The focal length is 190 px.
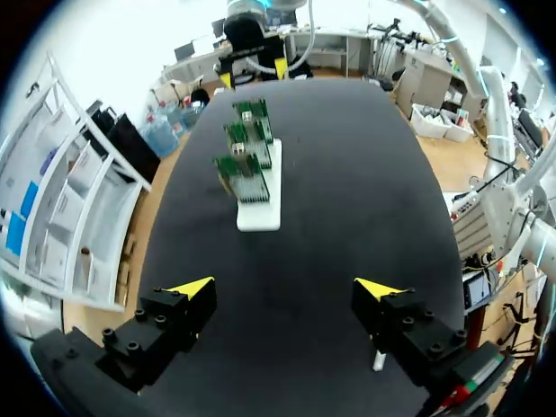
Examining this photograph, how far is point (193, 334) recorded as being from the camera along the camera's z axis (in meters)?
0.067

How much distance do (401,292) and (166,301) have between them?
110mm

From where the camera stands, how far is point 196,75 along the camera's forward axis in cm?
242.5

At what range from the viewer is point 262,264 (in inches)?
12.12

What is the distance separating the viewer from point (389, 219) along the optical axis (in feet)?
1.021

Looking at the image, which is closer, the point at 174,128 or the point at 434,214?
the point at 434,214

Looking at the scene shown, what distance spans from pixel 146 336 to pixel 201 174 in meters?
0.436

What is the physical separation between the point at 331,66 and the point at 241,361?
3.267 metres

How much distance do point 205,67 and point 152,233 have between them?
10.536 ft

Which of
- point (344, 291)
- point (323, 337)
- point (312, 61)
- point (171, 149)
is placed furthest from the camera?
point (312, 61)

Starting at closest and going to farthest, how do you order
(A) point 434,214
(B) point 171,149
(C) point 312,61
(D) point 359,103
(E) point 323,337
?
(E) point 323,337, (A) point 434,214, (D) point 359,103, (B) point 171,149, (C) point 312,61

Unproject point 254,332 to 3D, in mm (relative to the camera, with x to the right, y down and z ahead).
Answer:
(-39, 196, 251)

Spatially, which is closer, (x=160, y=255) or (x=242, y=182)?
(x=242, y=182)

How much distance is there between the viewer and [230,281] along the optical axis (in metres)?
0.299

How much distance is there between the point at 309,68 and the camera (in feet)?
5.876

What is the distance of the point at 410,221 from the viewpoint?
301 millimetres

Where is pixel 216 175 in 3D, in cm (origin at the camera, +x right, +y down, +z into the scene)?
(-14.5, -7.7, 42.4)

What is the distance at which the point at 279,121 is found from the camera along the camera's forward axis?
0.496m

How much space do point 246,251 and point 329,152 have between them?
0.282 meters

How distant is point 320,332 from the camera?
23.8cm

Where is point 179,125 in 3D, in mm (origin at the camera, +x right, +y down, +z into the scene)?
(-1086, -915, 1735)

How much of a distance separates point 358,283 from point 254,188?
0.222m

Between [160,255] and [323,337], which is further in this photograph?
[160,255]
